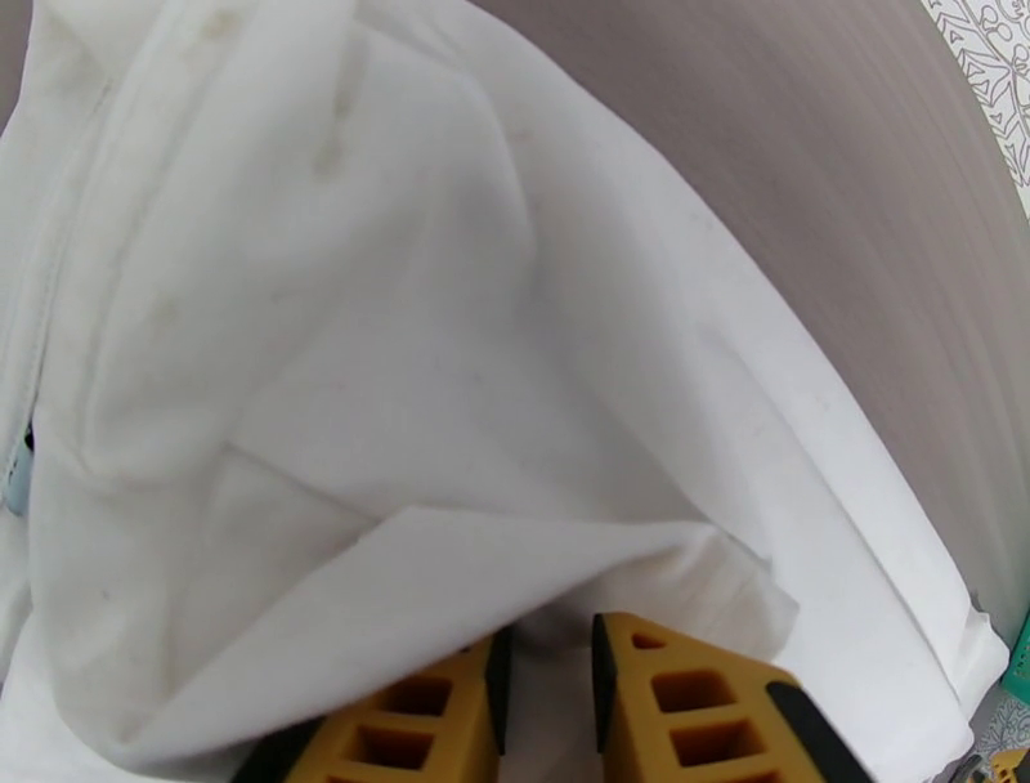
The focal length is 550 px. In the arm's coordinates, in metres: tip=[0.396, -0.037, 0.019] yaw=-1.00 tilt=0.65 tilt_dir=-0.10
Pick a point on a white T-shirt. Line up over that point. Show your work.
White T-shirt: pixel (386, 386)
Where the gripper would land: (544, 647)
Gap right in the image ~ -0.026 m
Gap up in the image ~ 0.047 m
Image right, in the arm's axes = (cos(yaw), sin(yaw)) = (cos(-1.00), sin(-1.00)) = (0.540, -0.841)
Image up, in the arm's axes = (-sin(yaw), cos(yaw)) = (0.841, 0.540)
Move = gap right * image right + gap up * image up = -0.026 * (0.540, -0.841) + 0.047 * (0.841, 0.540) = (0.025, 0.047) m
Goal = tip + move = (0.396, -0.037) + (0.025, 0.047) = (0.421, 0.010) m
Distance to move = sqrt(0.025**2 + 0.047**2) = 0.053 m
Lined up to begin with (within 0.02 m)? 0.053 >= 0.02, so no
